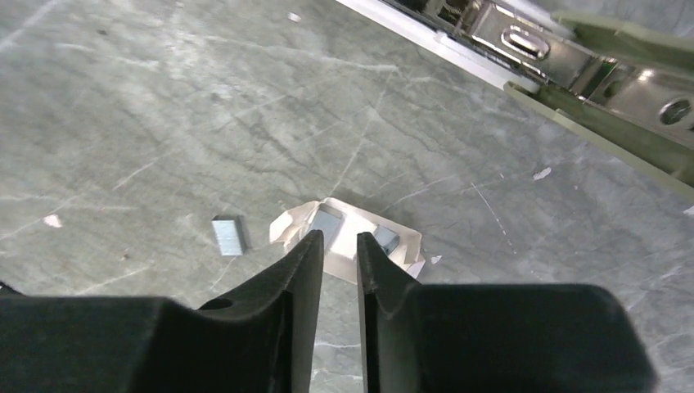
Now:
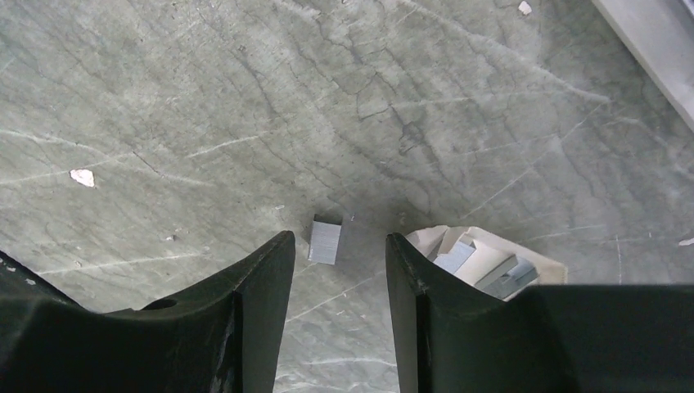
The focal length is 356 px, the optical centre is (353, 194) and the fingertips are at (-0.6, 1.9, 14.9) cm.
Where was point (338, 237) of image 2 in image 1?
[236, 231]
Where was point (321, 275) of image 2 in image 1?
[243, 268]
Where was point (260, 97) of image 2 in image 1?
[144, 132]
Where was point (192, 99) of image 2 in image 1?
[102, 145]
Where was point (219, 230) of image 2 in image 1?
[155, 244]
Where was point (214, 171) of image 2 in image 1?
[134, 196]
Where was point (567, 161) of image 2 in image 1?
[390, 126]
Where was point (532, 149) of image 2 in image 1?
[356, 122]
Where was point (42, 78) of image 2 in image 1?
[7, 154]
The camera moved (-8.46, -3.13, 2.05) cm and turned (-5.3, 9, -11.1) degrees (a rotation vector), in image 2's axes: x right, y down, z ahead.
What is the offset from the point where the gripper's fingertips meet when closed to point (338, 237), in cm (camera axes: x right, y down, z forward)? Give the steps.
In image 1: (236, 231)
Lens distortion: small
With the camera's turn undone = (236, 231) rotated by (5.3, -9, 11.1) degrees = (169, 169)
Shift in x = 169 − 338 = -169 px
Pixels from centre = 169 − 353 = -184 px
Depth = (focal length × move right − pixels from centre × move ahead) / shift = (356 × (-8.46) − (-184) × 2.05) / (-169) = (-3011.76 − (-377.2)) / (-169) = -2634.56 / (-169) = 15.6 cm
Right of the camera = (x − centre x) × depth / focal length = (338 − 353) × 15.6 / 356 = -0.7 cm
Down from the camera = (y − centre y) × depth / focal length = (237 − 194) × 15.6 / 356 = 1.9 cm
Offset = (right, down, depth) − fingertips = (-0.7, 1.9, 15.6) − (-0.6, 1.9, 14.9) = (-0.1, 0.0, 0.7) cm
Between the fingers? yes
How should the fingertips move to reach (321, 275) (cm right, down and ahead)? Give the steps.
In image 1: (243, 268)
Lens distortion: small
With the camera's turn undone = (243, 268) rotated by (5.3, -9, 11.1) degrees = (170, 209)
Shift in x = 170 − 321 = -151 px
Pixels from centre = 170 − 353 = -183 px
Depth = (focal length × move right − pixels from centre × move ahead) / shift = (356 × (-8.46) − (-183) × 2.05) / (-151) = (-3011.76 − (-375.15)) / (-151) = -2636.61 / (-151) = 17.5 cm
Right of the camera = (x − centre x) × depth / focal length = (321 − 353) × 17.5 / 356 = -1.6 cm
Down from the camera = (y − centre y) × depth / focal length = (275 − 194) × 17.5 / 356 = 4.0 cm
Offset = (right, down, depth) − fingertips = (-1.6, 4.0, 17.5) − (-0.6, 1.9, 14.9) = (-1.0, 2.1, 2.6) cm
Between the fingers? no
